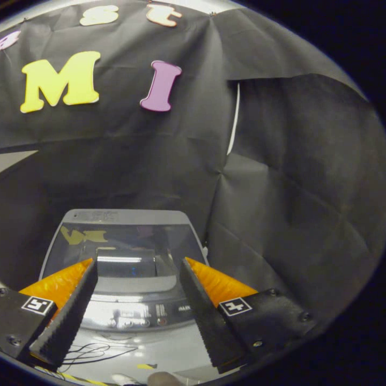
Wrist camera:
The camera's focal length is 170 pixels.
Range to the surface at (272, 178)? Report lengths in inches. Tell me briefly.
The camera is separated from the surface at (272, 178) by 20.0 in.
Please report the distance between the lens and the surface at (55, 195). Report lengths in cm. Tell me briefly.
From the lens, the surface at (55, 195) is about 35.6 cm away.
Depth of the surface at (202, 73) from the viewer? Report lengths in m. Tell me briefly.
The surface at (202, 73) sits 0.351 m from the camera.
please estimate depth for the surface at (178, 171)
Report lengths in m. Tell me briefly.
The distance between the lens and the surface at (178, 171) is 0.471 m.
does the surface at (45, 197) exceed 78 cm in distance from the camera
nope
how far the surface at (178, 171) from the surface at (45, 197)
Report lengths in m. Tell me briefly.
From the surface at (178, 171) to the surface at (45, 197) it is 0.387 m.
